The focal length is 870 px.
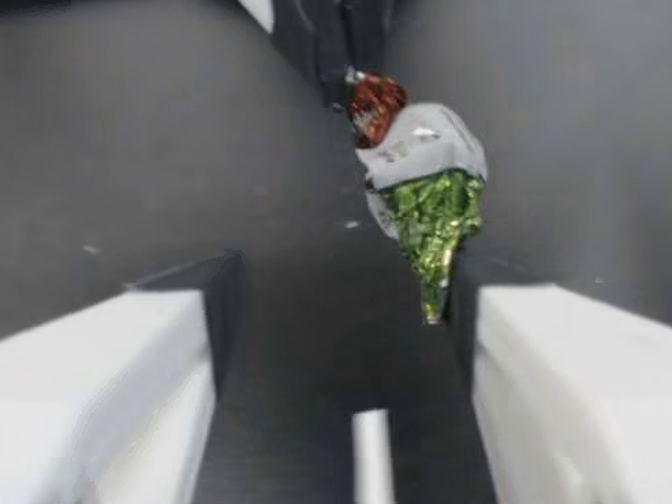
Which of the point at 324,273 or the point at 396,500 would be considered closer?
the point at 396,500

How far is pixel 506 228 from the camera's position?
1.346 ft

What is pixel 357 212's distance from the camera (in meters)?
0.43

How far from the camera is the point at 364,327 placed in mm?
386

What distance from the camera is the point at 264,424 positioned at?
36.1 centimetres

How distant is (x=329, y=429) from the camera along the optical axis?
357mm

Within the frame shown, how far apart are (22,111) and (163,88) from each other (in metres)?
0.08

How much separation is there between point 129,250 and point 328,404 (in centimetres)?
13.6

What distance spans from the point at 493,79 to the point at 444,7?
0.07 metres

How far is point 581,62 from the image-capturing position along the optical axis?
0.47 metres

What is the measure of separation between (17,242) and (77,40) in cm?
16.0

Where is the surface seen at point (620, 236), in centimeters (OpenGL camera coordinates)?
(13.1, 0.7, -40.2)

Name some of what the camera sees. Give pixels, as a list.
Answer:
- candy (425, 183)

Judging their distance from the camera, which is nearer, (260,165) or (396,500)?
(396,500)

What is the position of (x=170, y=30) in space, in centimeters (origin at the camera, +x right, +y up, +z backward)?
(-10.1, 13.5, -53.3)

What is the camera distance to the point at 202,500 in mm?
343

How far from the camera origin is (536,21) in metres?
0.50

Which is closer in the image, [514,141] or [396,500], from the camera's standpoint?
[396,500]
